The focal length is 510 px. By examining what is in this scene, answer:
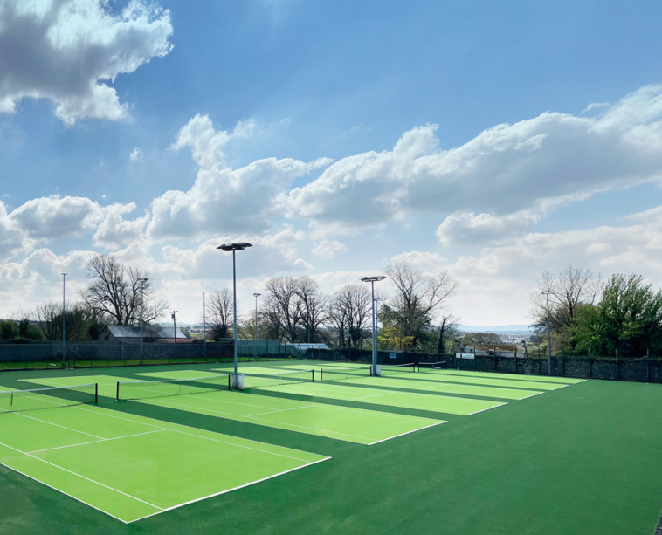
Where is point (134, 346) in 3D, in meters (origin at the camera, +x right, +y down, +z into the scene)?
(-20.88, 8.37, 54.45)

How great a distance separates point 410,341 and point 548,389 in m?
40.4

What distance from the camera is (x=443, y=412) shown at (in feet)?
71.1

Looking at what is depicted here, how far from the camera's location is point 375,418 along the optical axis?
1974 cm

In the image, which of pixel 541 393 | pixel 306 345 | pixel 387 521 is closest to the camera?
pixel 387 521

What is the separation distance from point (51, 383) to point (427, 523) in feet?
95.5

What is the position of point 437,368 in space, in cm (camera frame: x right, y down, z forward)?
(984, 942, 4790)

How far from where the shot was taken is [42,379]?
3389cm

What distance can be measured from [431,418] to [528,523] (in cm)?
1086

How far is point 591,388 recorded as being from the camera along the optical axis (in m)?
32.9

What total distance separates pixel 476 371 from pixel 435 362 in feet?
13.5

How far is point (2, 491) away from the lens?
34.2 ft

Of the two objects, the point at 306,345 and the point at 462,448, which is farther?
the point at 306,345

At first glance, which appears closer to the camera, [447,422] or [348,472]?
[348,472]

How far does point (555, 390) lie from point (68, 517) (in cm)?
2913

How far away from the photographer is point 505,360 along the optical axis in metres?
46.0

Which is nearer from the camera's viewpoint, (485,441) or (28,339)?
(485,441)

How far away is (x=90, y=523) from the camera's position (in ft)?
29.0

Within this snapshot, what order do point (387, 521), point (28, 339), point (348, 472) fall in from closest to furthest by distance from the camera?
point (387, 521) < point (348, 472) < point (28, 339)

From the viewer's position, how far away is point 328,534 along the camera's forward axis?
8562mm

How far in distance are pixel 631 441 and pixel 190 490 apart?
14023mm

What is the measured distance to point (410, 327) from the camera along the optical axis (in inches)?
2948

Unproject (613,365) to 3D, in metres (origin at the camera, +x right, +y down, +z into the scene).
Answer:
(21.79, 7.57, 39.96)
